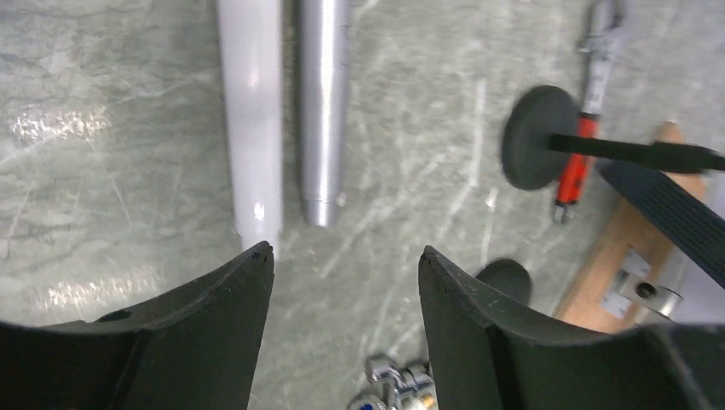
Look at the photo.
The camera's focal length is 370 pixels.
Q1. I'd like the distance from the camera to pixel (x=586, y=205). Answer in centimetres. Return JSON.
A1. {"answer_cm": 47.8}

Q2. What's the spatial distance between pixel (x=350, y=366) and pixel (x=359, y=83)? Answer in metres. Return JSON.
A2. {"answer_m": 0.260}

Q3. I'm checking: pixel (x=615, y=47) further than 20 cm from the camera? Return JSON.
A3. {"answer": true}

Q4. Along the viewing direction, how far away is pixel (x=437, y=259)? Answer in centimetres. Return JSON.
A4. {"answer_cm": 12.4}

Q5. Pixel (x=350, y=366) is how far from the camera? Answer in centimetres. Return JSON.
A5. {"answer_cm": 35.6}

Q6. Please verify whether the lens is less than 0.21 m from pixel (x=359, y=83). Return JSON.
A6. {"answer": false}

